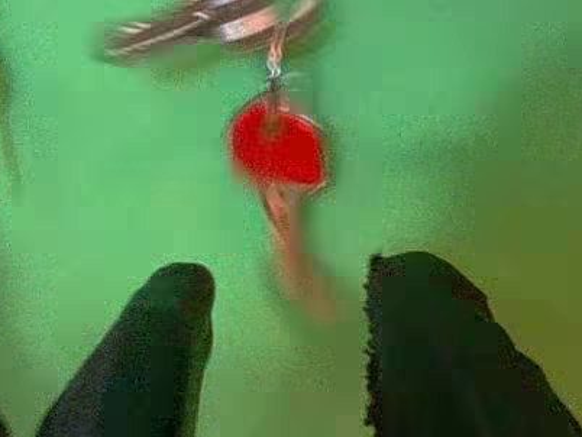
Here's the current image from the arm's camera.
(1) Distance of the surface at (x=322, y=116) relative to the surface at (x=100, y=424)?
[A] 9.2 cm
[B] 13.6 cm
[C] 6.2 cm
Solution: [C]
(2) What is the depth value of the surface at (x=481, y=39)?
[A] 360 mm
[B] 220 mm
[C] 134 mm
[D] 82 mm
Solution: [D]
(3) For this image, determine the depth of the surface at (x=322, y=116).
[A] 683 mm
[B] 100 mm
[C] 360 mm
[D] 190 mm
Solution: [B]
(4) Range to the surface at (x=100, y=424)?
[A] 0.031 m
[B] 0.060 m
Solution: [B]
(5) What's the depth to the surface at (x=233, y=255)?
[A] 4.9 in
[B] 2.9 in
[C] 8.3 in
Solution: [A]
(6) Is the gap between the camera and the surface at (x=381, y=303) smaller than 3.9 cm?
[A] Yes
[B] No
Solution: [B]
